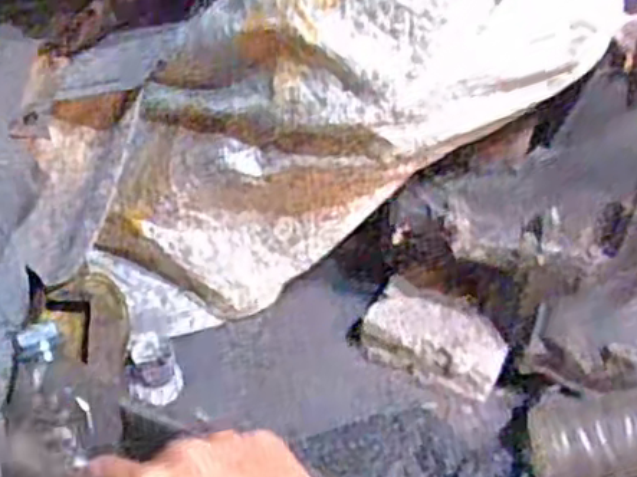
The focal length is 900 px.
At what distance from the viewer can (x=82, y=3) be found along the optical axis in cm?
93.2

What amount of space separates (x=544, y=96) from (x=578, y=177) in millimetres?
121

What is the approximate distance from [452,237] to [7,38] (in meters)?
0.52

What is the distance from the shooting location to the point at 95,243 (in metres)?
1.00

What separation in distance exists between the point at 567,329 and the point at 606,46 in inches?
12.04

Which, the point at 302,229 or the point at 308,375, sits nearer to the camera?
the point at 302,229

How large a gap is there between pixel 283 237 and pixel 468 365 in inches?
10.19

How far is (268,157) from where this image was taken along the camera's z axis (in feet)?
2.87

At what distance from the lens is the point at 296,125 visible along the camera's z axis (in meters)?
0.81

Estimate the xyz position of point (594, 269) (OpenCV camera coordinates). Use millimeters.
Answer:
(283, 31, 961)

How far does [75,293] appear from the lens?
1003mm

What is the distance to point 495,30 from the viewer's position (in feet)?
2.44

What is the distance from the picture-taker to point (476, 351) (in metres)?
1.05

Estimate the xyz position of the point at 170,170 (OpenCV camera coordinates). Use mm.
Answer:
(-156, -72, 932)

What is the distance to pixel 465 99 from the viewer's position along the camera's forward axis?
800mm

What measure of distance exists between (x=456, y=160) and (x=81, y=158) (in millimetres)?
427

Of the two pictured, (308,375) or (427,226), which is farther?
(308,375)

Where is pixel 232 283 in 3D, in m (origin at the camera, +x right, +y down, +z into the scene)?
(-0.100, 0.052, 1.027)

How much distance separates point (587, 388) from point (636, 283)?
5.11 inches

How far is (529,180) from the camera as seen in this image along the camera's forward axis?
0.96 m
